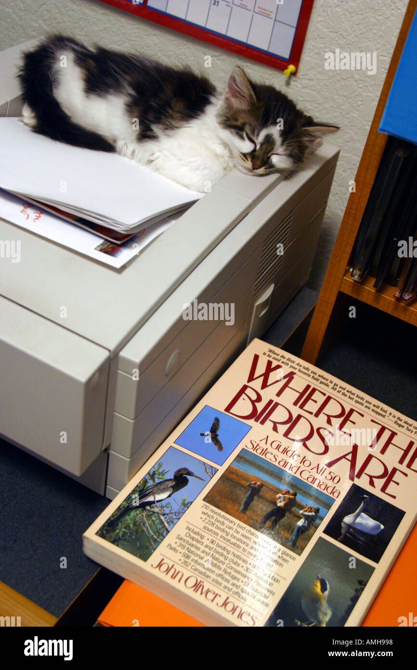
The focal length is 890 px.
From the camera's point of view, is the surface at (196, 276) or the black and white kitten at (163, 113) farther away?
The black and white kitten at (163, 113)
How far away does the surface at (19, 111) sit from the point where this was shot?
Roughly 33.0 inches
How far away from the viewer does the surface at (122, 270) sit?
Roughly 27.3 inches
